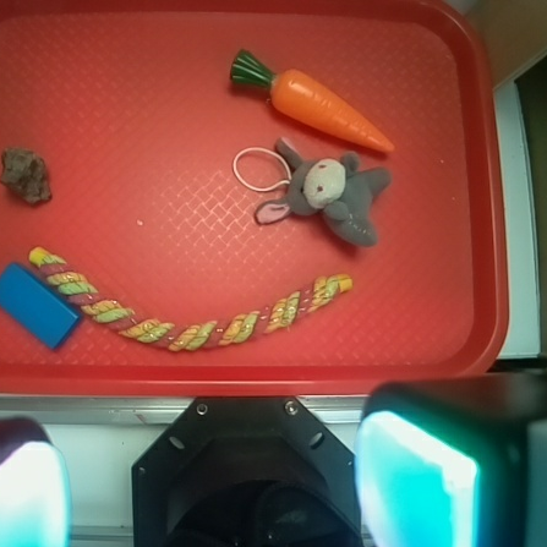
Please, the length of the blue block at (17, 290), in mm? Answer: Approx. 62 millimeters.
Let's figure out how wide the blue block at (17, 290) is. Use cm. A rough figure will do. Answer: Approx. 3 centimeters.
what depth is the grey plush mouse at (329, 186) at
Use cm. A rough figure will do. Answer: Approx. 25 centimeters.
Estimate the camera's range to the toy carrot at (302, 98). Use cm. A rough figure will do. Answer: Approx. 27 centimeters.
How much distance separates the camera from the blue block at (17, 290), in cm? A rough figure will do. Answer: Approx. 27 centimeters.
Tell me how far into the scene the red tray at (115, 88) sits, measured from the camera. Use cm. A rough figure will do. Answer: Approx. 29 centimeters.
